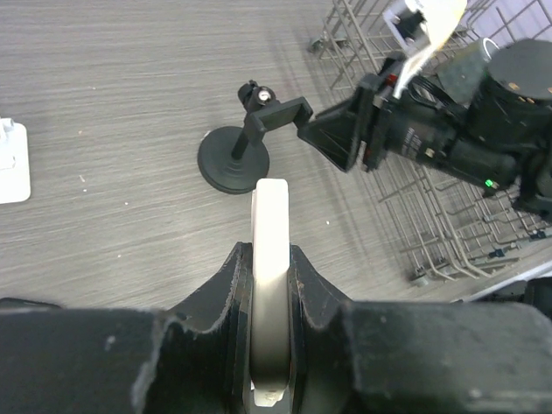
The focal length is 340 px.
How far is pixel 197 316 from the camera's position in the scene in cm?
7.3

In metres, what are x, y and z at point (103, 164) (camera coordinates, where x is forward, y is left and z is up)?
(0.478, 0.241, 0.059)

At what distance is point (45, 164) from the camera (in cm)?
45.4

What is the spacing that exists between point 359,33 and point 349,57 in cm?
21.2

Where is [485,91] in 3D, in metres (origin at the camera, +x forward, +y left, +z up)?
(0.232, -0.143, 0.079)

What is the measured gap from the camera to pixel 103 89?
510 millimetres

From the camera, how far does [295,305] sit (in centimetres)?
8.7

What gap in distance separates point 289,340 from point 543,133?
255 mm

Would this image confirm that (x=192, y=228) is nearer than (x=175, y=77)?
Yes

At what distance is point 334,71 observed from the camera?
0.664 meters

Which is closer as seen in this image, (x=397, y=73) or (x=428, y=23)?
(x=428, y=23)

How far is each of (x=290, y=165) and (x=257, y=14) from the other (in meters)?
0.312

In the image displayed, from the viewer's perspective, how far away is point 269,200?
121 millimetres

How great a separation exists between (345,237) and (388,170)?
0.544 ft

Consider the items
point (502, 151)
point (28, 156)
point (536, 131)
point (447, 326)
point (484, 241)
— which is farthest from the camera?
point (484, 241)

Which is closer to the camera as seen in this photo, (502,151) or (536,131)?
(536,131)

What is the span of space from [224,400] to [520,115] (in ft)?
0.847

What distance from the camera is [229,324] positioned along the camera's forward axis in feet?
0.215

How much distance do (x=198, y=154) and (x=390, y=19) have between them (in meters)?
0.337

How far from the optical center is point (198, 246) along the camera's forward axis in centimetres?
48.4

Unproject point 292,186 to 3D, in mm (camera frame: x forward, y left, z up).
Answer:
(559, -27, 33)

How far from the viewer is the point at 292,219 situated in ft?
1.778

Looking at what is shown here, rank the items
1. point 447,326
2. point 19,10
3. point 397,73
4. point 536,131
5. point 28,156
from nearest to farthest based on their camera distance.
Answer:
point 447,326 < point 536,131 < point 397,73 < point 28,156 < point 19,10
